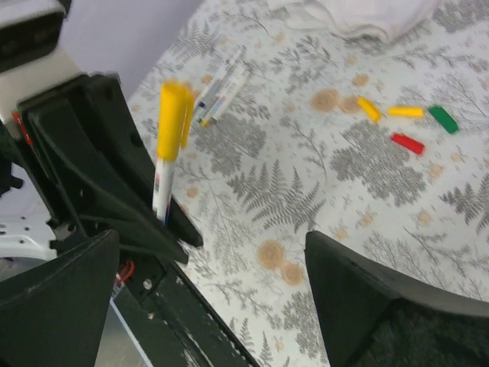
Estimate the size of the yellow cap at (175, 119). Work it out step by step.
Actual size ≈ 3.8 cm
Edge pixels: (172, 161), (178, 82)
Size in pixels = sqrt((178 - 172)^2 + (161 - 82)^2) = 79 px
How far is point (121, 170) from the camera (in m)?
0.219
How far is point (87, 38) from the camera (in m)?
0.662
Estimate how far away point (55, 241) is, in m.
0.468
